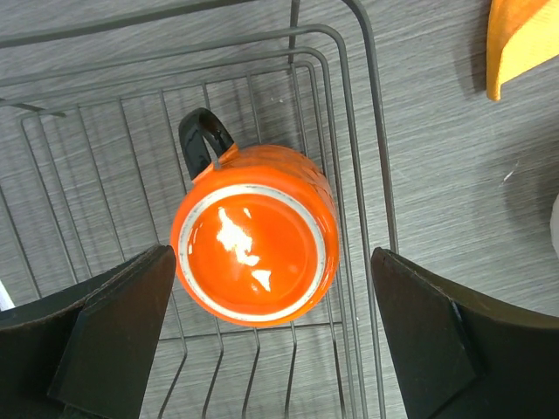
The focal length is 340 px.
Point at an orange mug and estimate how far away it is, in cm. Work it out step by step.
Pixel: (254, 249)
Opposite edges: (176, 213), (337, 227)
Size in pixels = √((337 − 176)² + (227 − 213)²) = 162 px
True size ≈ 7.5 cm
Depth = focal length × true size / size in pixels = 340 × 7.5 / 162 = 15.7 cm
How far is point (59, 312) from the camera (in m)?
0.073
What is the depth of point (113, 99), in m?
0.252
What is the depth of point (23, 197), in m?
0.277
